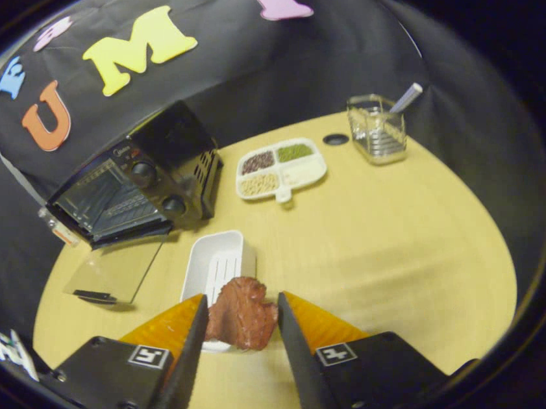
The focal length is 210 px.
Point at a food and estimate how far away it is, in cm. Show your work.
Position in the image: (258, 184)
Endpoints: (240, 189), (278, 179)
Size in pixels = sqrt((278 - 240)**2 + (189 - 179)**2) = 39 px
Physical size ~ 6.8 cm
Depth = focal length * physical size / size in pixels = 210 * 6.8 / 39 = 36.6 cm
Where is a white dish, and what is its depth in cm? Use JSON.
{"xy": [224, 258], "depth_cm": 26.2}
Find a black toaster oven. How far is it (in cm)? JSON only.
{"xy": [97, 206], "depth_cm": 44.1}
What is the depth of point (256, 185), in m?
0.352
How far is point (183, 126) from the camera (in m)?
0.360
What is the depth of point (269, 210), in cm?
32.0
